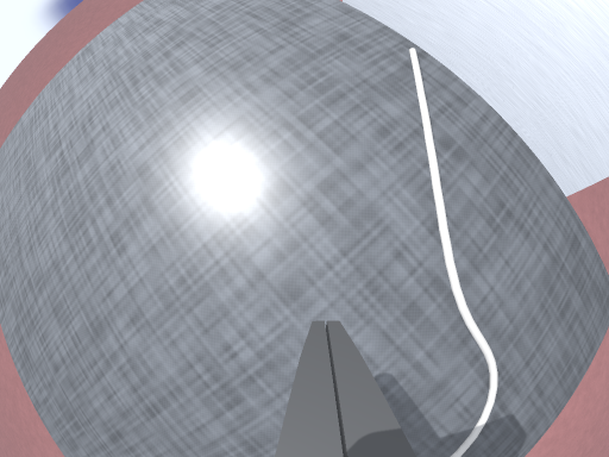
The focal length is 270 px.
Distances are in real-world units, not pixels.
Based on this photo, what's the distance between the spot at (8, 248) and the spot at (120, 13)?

263.8 centimeters.

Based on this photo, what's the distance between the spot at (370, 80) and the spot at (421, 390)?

23.4 centimeters.

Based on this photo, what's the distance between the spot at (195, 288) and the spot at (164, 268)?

2.8 centimeters.

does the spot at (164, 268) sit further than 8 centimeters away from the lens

Yes.

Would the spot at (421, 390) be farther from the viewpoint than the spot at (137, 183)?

No.

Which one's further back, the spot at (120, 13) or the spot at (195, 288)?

The spot at (120, 13).

